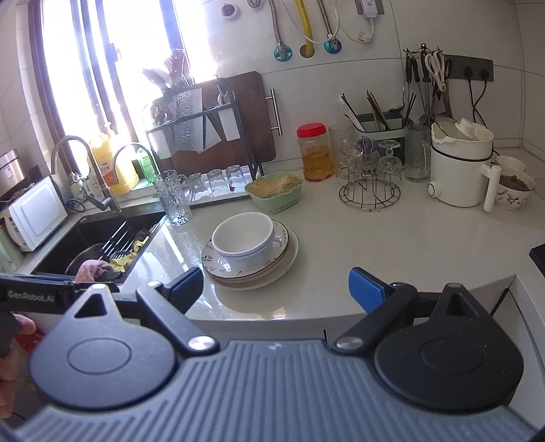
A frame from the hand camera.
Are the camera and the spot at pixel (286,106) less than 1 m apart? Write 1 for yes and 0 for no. 1
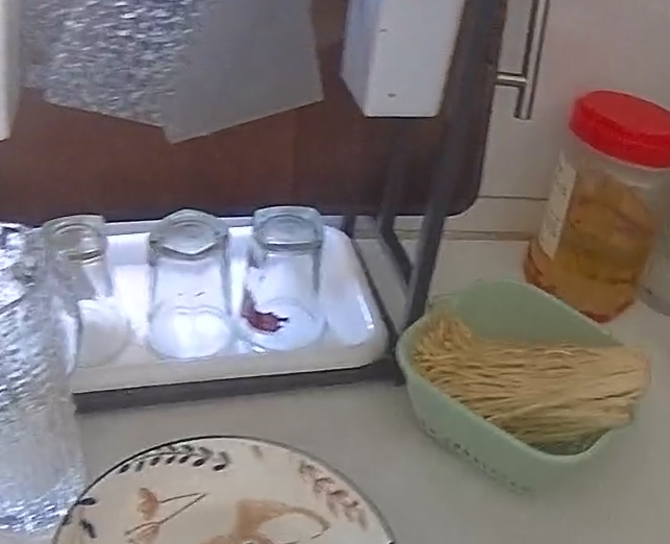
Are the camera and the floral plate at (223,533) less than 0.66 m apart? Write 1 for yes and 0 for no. 1
